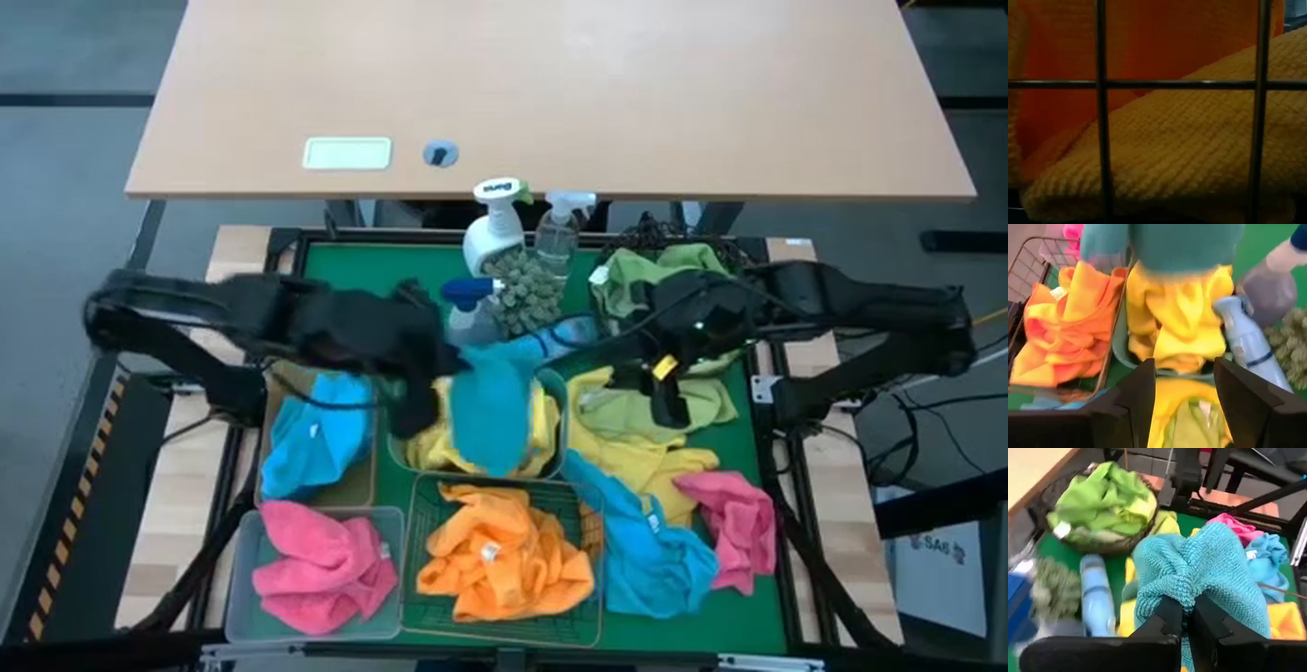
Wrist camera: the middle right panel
Operator: how far left or right do the fingers have to go to be in line with the pale blue bottle located at <1246, 342>
Robot: 12.3 centimetres right
Operator: What is the projected distance from the fingertips to the pale blue bottle located at <1246, 342> along the approach direction?
Robot: About 20.8 centimetres
